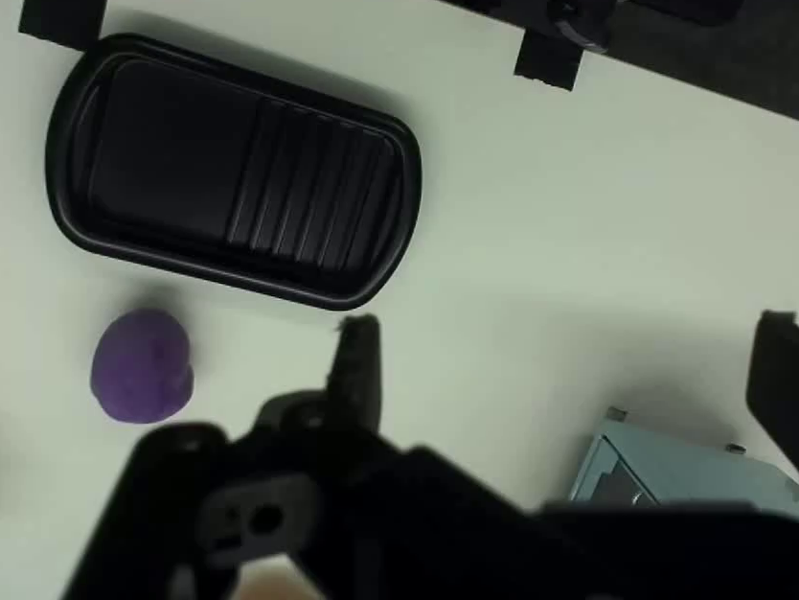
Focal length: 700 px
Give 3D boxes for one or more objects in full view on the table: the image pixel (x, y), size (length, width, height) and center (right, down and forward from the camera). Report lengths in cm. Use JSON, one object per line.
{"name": "black tray", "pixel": [159, 154], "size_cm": [24.8, 15.1, 3.1], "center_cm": [-11.4, -8.6, 50.9]}

